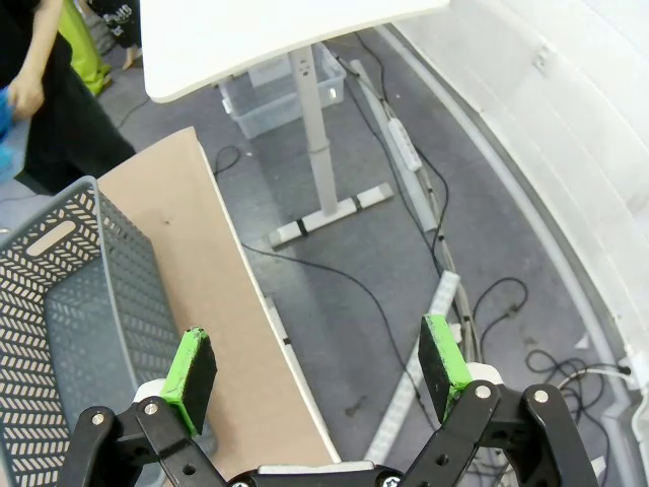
the camera and the spot at pixel [537, 64] less than 0.5 metres apart?
No.
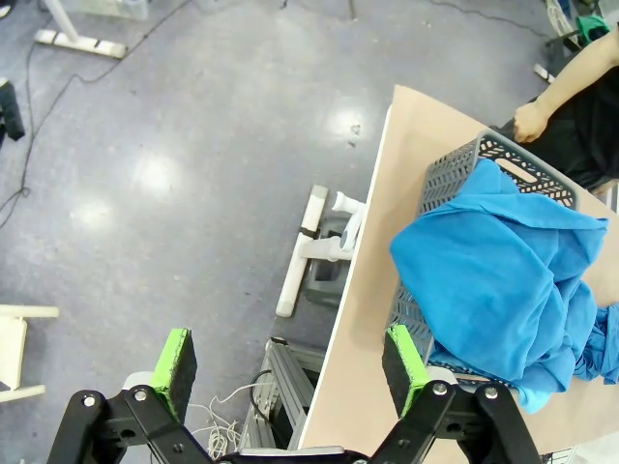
the camera and the spot at pixel [355, 107] less than 2 metres apart?
Yes.
